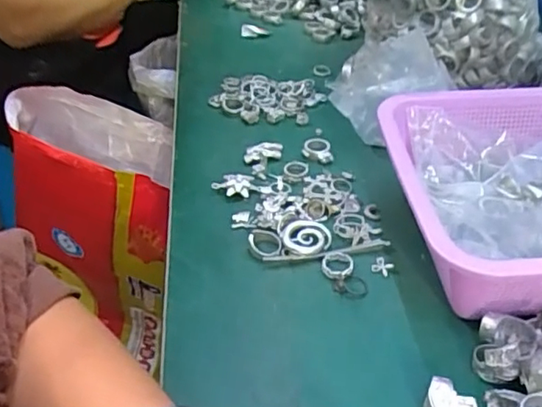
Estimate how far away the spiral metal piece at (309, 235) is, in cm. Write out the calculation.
Opposite edges: (280, 237), (331, 237)
Physical size ≈ 4.1 cm
Apparent size = 331 - 280 = 51 px
Focal length ≈ 570 px
Depth = focal length × physical size / apparent size = 570 × 4.1 / 51 = 45.8 cm
